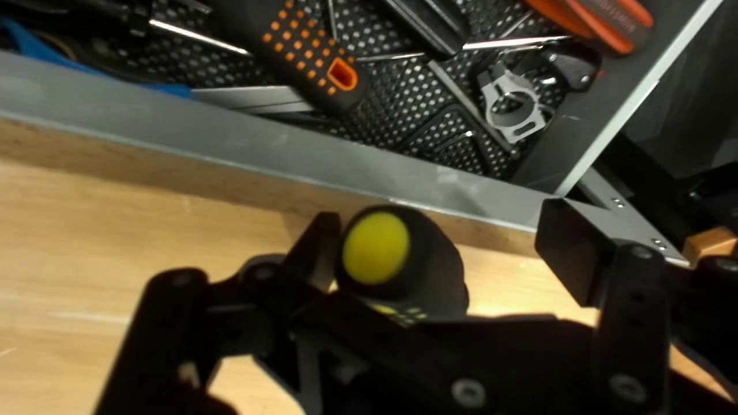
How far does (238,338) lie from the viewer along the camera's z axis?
0.329ft

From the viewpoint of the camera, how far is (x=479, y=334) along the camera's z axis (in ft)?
0.287
